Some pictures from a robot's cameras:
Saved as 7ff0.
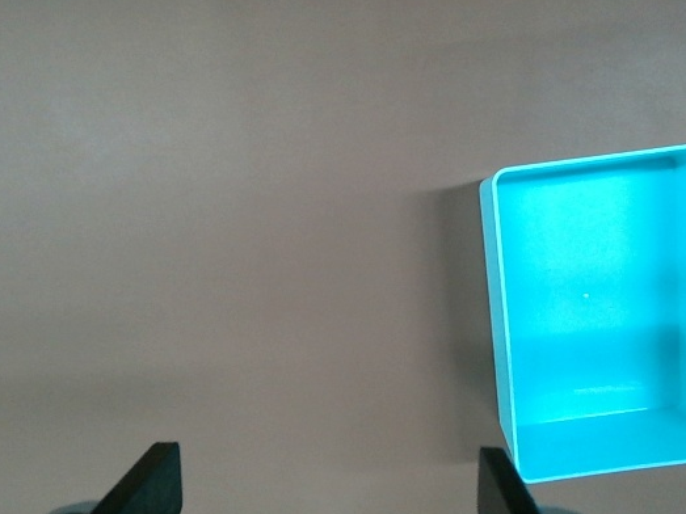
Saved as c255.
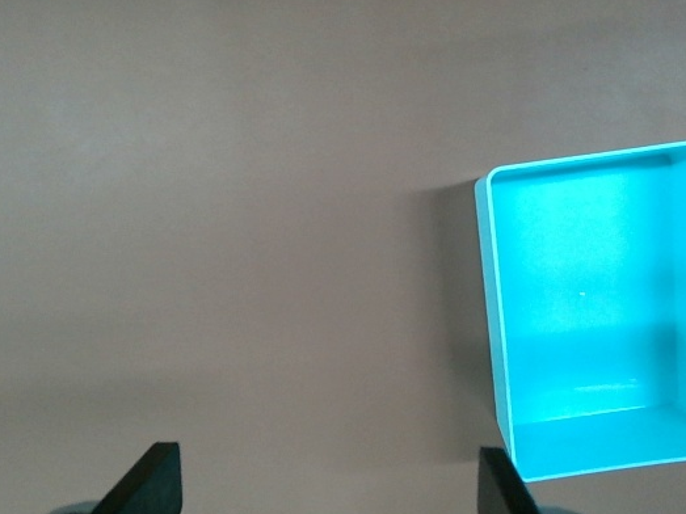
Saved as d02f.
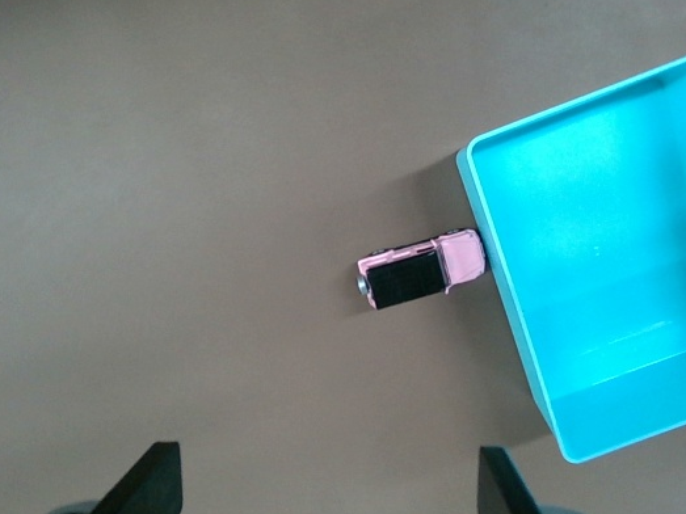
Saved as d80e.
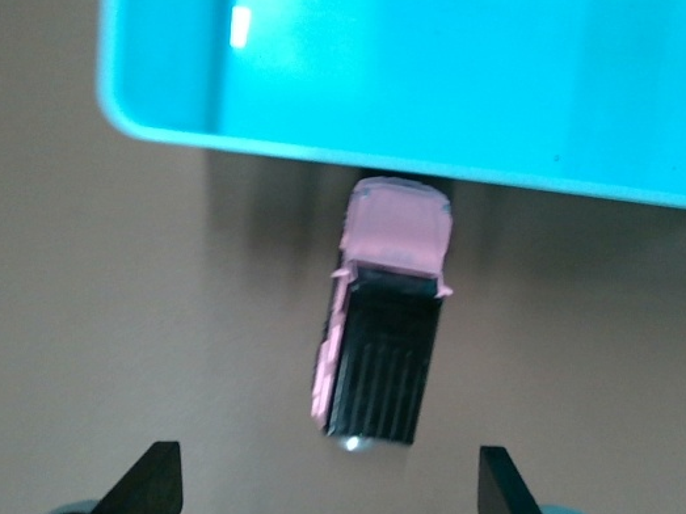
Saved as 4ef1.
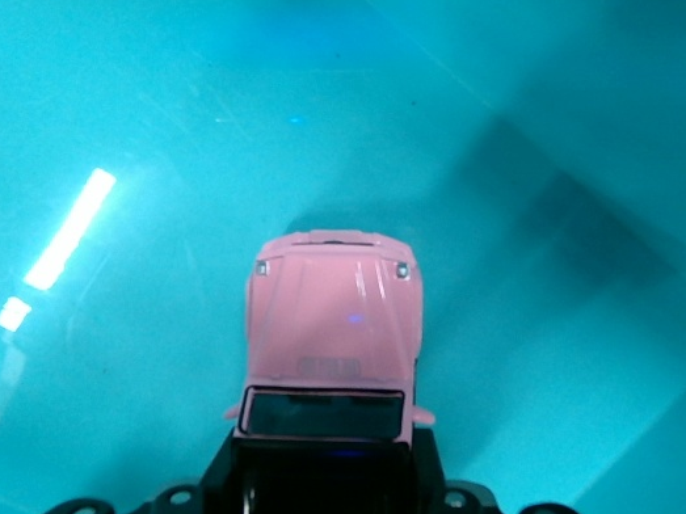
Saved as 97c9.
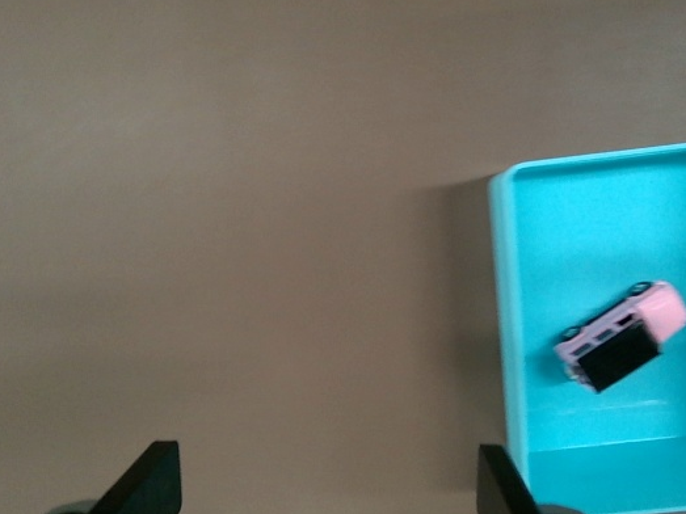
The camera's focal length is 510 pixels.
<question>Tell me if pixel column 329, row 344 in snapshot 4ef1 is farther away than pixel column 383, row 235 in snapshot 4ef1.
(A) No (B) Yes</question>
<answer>A</answer>
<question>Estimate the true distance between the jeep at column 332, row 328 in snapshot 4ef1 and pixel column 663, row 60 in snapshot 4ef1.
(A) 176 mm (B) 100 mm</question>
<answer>B</answer>
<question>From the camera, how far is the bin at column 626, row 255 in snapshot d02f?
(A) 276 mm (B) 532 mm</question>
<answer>B</answer>
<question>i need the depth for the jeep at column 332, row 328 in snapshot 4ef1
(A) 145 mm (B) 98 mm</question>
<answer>A</answer>
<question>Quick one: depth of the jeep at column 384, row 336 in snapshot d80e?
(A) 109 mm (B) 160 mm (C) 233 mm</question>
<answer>C</answer>
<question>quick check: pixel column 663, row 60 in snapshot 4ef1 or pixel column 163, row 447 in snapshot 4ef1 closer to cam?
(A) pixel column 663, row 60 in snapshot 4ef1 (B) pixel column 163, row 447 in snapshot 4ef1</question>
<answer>A</answer>
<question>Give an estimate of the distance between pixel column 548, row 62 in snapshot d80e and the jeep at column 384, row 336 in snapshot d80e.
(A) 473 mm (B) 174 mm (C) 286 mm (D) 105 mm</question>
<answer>B</answer>
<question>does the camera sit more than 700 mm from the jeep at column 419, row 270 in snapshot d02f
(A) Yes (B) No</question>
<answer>B</answer>
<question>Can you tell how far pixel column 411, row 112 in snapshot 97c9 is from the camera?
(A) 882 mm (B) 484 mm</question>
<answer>B</answer>
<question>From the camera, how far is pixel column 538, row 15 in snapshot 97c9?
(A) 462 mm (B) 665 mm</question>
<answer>A</answer>
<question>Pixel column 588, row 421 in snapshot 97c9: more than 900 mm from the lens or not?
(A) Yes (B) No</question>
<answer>B</answer>
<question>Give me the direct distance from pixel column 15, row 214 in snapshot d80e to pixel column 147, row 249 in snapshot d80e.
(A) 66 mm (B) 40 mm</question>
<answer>A</answer>
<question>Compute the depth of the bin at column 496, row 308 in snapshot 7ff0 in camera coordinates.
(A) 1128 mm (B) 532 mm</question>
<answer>B</answer>
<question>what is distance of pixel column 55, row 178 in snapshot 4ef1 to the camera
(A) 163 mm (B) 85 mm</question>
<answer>A</answer>
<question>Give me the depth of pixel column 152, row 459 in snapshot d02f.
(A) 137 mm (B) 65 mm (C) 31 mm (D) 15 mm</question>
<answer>A</answer>
